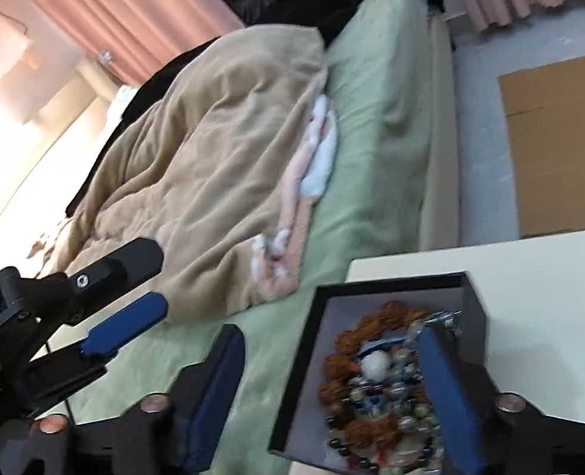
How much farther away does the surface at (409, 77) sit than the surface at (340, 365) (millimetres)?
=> 397
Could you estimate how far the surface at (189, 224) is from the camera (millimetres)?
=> 431
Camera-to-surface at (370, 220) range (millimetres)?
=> 398
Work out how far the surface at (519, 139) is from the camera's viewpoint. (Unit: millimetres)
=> 828
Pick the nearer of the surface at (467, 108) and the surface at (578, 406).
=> surface at (578, 406)
